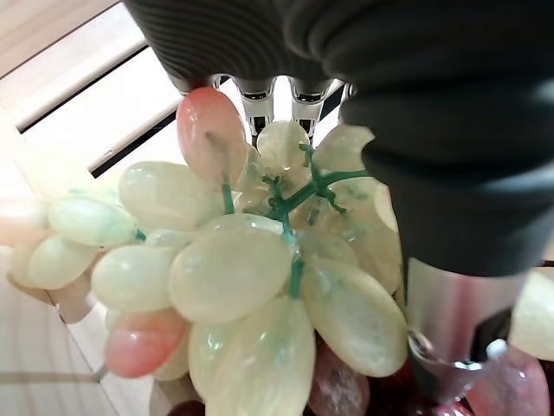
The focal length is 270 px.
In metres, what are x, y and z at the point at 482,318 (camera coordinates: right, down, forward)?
(0.050, 0.023, 0.068)

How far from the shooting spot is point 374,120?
0.193 feet

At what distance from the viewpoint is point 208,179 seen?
0.105 metres

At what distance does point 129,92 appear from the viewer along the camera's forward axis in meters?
0.206

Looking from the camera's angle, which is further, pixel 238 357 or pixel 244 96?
pixel 244 96

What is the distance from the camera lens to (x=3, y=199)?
0.382 feet

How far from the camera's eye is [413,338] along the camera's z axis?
0.079m

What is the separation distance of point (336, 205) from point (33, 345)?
131mm

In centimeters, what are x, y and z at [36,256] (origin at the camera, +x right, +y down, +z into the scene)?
(-10.9, 1.4, 11.9)

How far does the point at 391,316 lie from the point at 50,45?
1.047 ft

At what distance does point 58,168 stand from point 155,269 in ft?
0.413

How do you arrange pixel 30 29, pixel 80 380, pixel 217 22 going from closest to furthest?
pixel 217 22
pixel 80 380
pixel 30 29

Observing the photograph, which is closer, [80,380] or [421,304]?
[421,304]

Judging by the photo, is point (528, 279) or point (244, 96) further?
point (244, 96)

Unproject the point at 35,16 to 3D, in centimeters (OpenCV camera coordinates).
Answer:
(-19.2, -16.2, 20.4)

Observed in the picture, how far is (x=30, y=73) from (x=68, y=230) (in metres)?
0.197

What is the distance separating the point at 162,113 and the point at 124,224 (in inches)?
4.33

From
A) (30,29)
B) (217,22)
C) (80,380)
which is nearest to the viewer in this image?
(217,22)

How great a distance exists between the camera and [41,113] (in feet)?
0.672

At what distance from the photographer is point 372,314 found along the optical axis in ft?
0.272

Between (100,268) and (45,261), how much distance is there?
0.051 meters

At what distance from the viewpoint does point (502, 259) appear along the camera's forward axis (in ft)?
0.187

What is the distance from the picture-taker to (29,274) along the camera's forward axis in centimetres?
12.1
